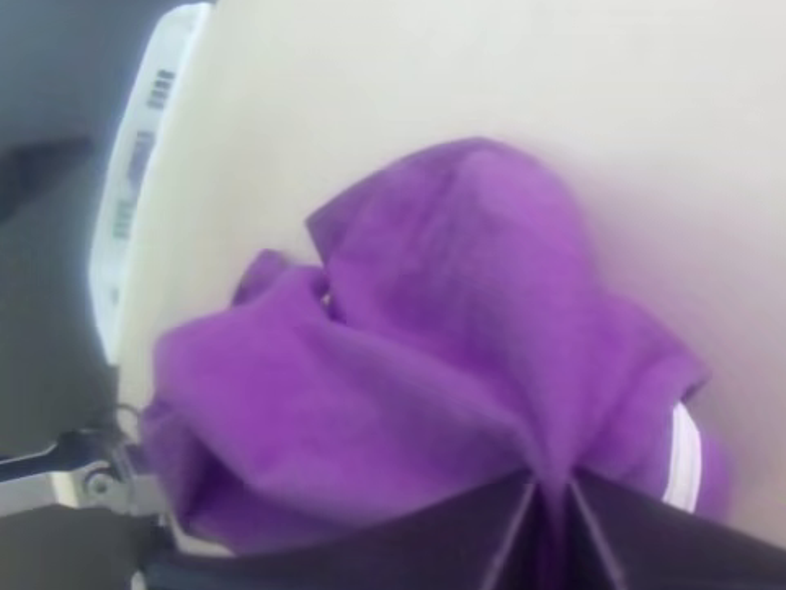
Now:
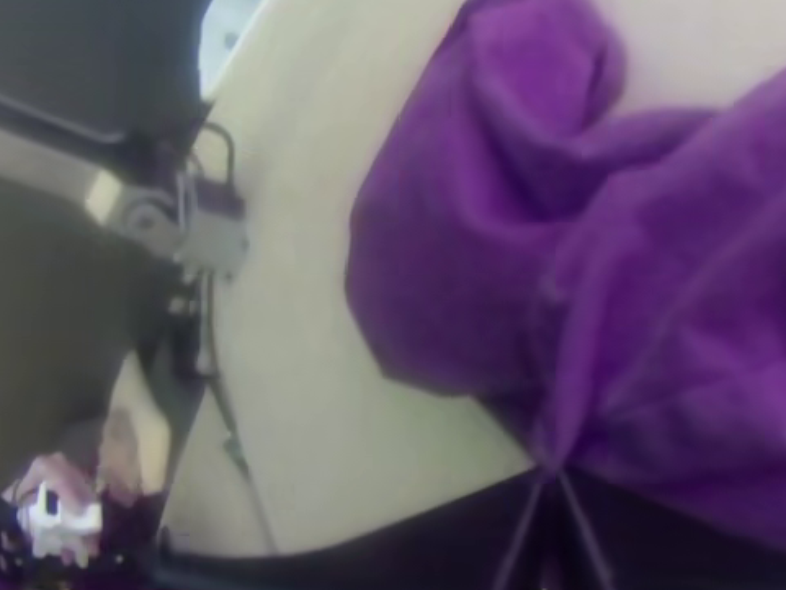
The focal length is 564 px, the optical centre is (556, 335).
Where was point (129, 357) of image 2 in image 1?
[135, 577]
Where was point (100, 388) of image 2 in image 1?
out of view
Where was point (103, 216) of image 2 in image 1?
[72, 500]
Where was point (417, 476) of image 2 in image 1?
out of view
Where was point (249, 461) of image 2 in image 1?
out of view
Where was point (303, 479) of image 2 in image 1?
out of view
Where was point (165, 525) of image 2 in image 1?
out of view
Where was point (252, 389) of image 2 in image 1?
out of view
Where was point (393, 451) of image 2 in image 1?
out of view
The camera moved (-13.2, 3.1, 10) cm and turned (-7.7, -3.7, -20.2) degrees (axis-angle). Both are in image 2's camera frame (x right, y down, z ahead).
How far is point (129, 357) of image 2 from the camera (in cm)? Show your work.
Same point in image 1: (135, 577)
Lens distortion: too large to triangulate
Depth ~ 172.0 cm
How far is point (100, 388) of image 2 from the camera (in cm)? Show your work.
Same point in image 1: out of view, so can't triangulate
Depth ~ 172.8 cm
